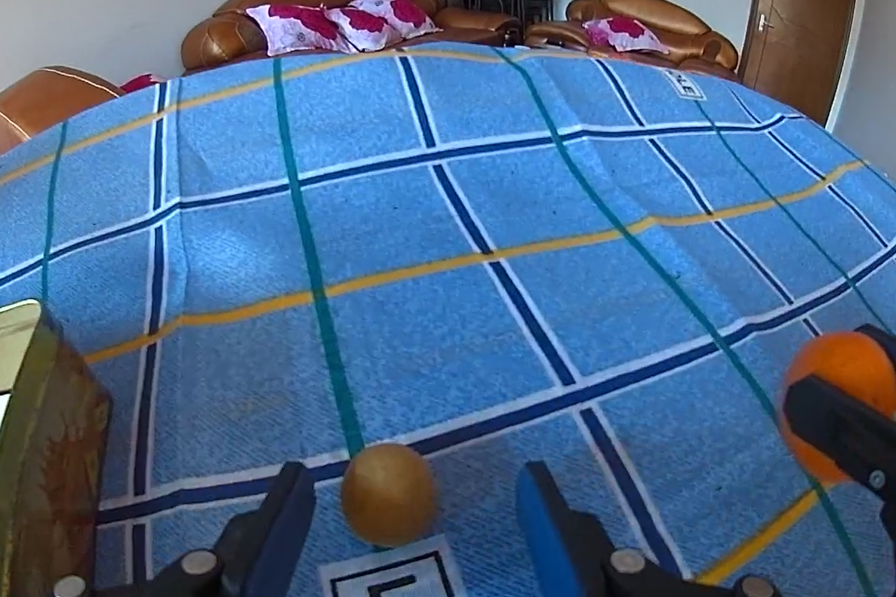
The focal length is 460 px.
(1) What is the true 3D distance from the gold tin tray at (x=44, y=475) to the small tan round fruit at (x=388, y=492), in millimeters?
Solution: It's about 102 mm.
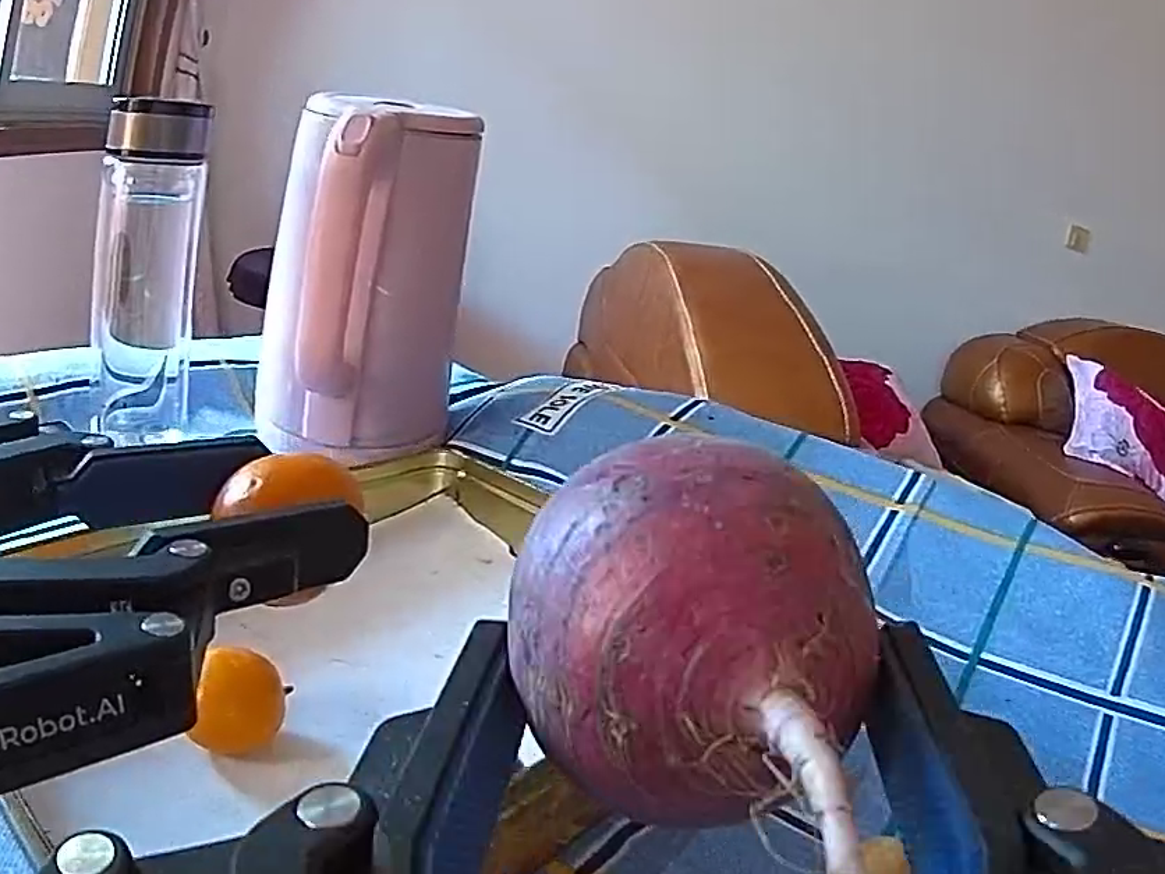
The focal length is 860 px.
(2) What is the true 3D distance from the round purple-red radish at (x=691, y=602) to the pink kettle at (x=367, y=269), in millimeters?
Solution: It's about 424 mm.
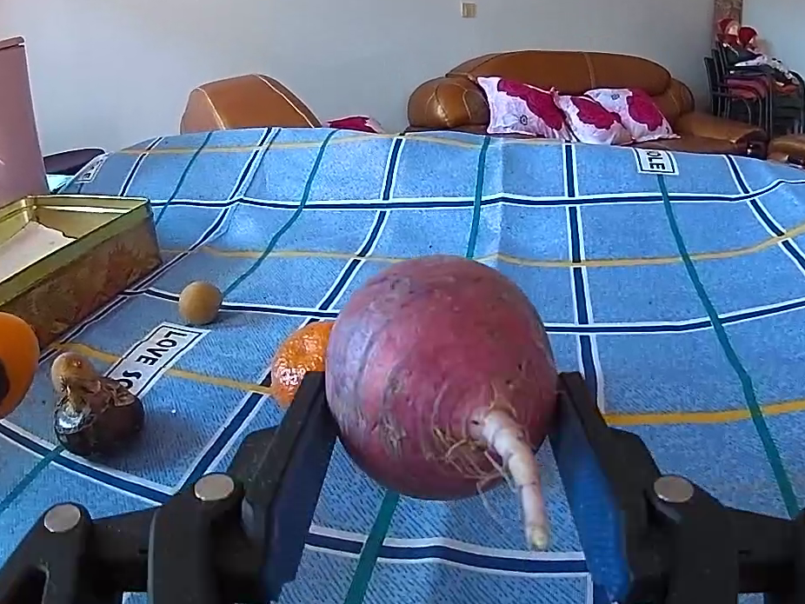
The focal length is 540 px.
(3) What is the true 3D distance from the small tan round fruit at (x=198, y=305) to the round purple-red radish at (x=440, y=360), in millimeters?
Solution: It's about 248 mm.
